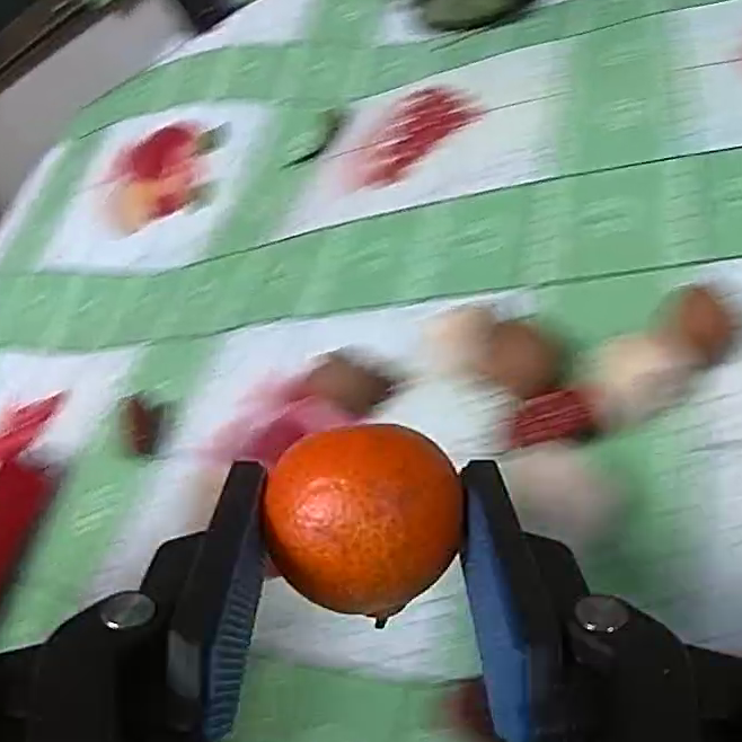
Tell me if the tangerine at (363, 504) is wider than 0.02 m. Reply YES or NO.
YES
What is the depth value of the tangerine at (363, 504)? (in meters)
about 0.103 m
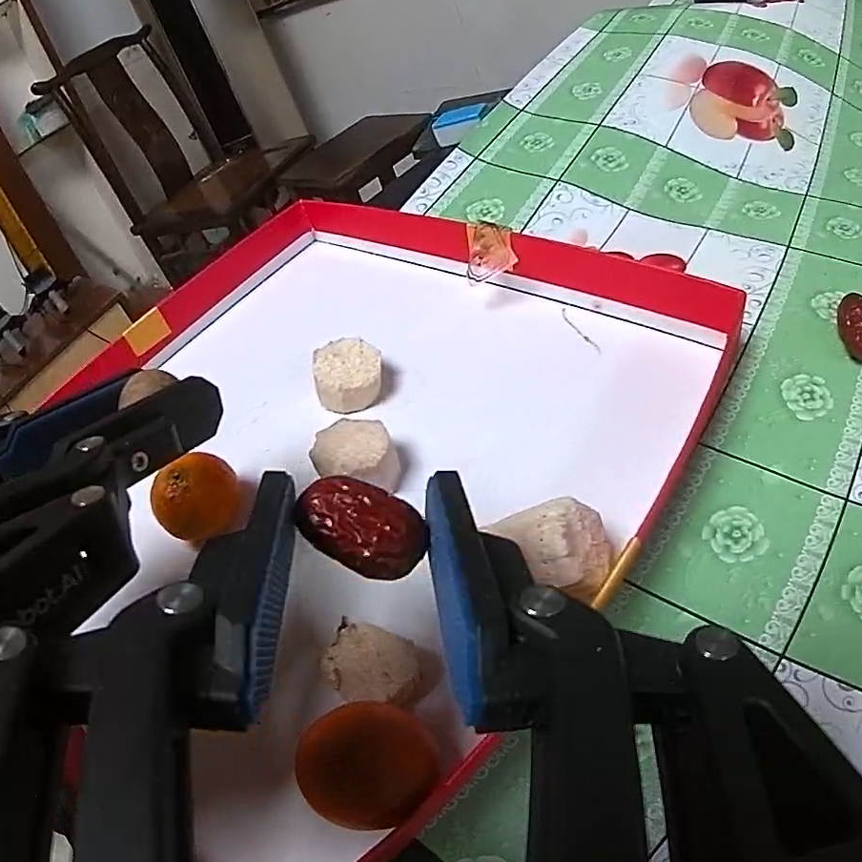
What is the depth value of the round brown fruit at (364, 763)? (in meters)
about 0.103 m
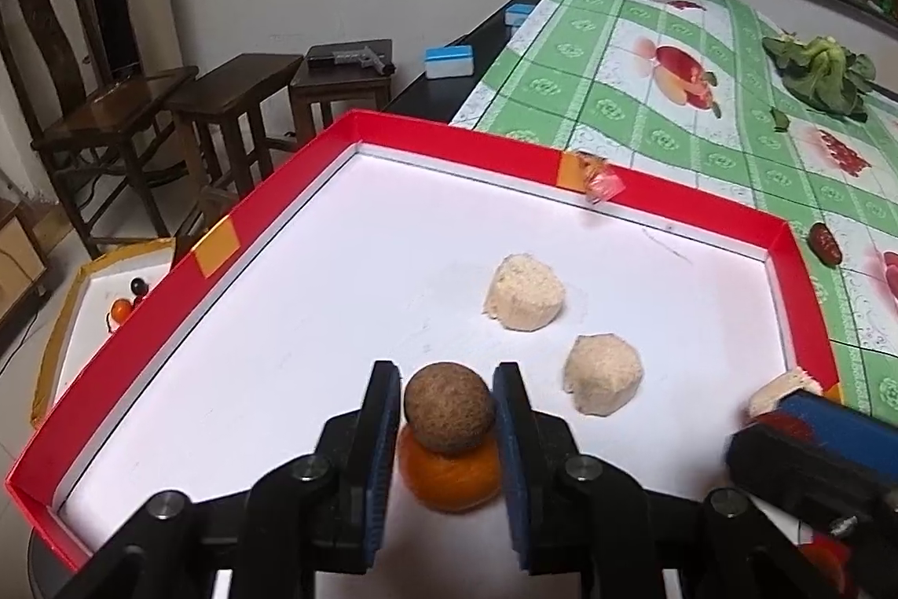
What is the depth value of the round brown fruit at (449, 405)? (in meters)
about 0.107 m
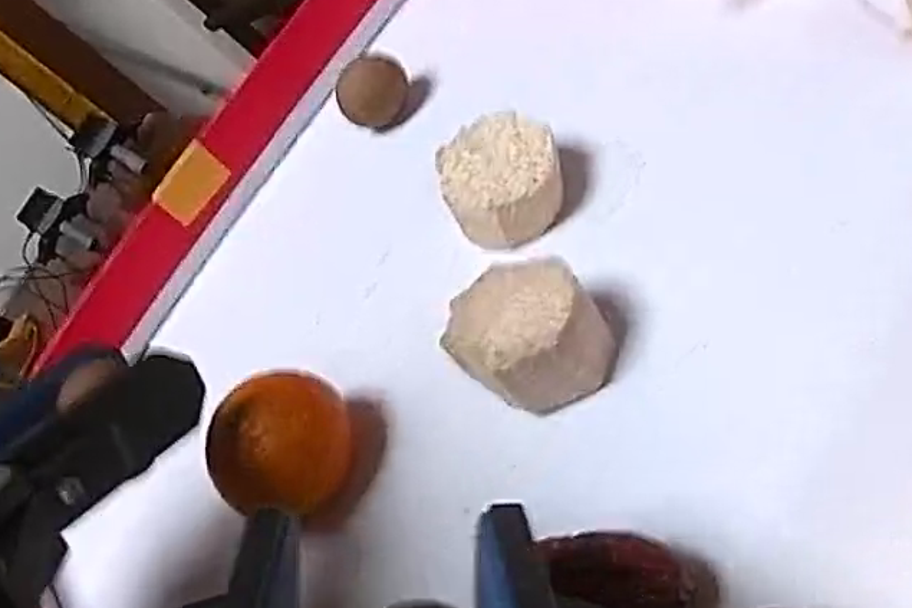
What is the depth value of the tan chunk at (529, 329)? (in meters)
about 0.156 m
